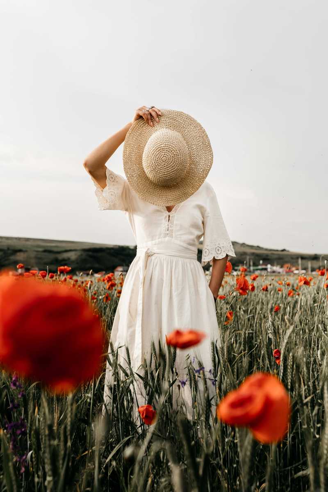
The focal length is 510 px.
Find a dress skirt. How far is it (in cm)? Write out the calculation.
Pixel: (163, 312)
Opposite edges: (137, 415), (169, 237)
Apparent size = √((169 − 137)² + (415 − 237)²) = 181 px
True size ≈ 88.3 cm
Distance = focal length × true size ÷ apparent size = 510 × 88.3 ÷ 181 = 248.8 cm
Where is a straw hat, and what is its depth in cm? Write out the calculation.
Pixel: (167, 157)
Opposite edges: (143, 199), (190, 116)
Apparent size = √((190 − 143)² + (199 − 116)²) = 95 px
True size ≈ 47.3 cm
Distance = focal length × true size ÷ apparent size = 510 × 47.3 ÷ 95 = 253.9 cm
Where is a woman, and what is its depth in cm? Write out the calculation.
Pixel: (165, 234)
Opposite edges: (158, 108), (187, 413)
Apparent size = √((187 − 158)² + (413 − 108)²) = 306 px
True size ≈ 152.0 cm
Distance = focal length × true size ÷ apparent size = 510 × 152.0 ÷ 306 = 253.3 cm
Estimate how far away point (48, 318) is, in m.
1.031
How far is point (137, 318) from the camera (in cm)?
241.3
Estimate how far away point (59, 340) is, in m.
1.036
